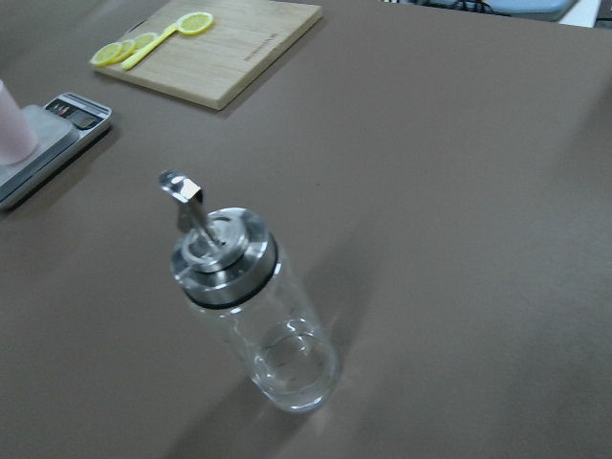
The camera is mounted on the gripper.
Q1. The spot at pixel <266, 88> closer than the spot at pixel <132, 272>?
A1. no

Q2. Give me the depth of the spot at pixel <268, 118>. (in cm) Use a full sentence.
A2. The estimated depth of the spot at pixel <268, 118> from the camera is 55.1 centimeters.

Q3. Depth estimate for the spot at pixel <175, 283>, please. (in cm) Use a full sentence.
A3. From where the picture was taken, the spot at pixel <175, 283> is about 42.3 centimeters away.

